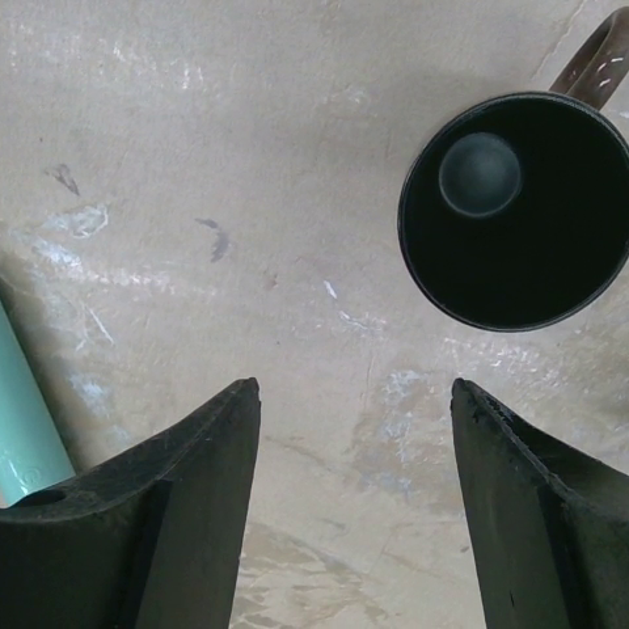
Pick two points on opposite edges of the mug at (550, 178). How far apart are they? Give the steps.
Real span ≈ 6.0 cm
Endpoints: (496, 98), (615, 275)
Apparent span = √((615 − 496)² + (275 − 98)²) = 213 px
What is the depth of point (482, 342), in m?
0.266
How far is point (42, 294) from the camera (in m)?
0.271
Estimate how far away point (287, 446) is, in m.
0.296
